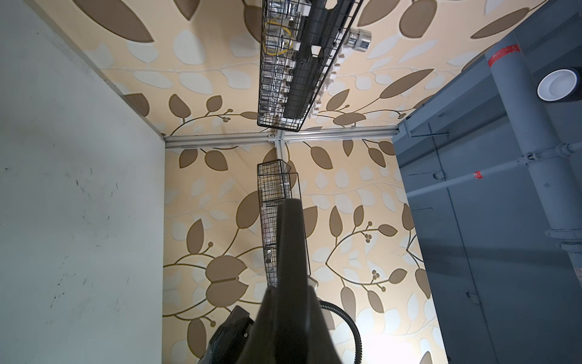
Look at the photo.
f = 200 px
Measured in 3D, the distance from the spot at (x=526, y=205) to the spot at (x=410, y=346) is 2335 millimeters.
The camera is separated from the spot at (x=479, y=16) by 441 millimeters.
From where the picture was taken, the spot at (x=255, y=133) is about 796 millimeters away.
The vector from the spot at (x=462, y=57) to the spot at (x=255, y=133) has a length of 667 millimeters.
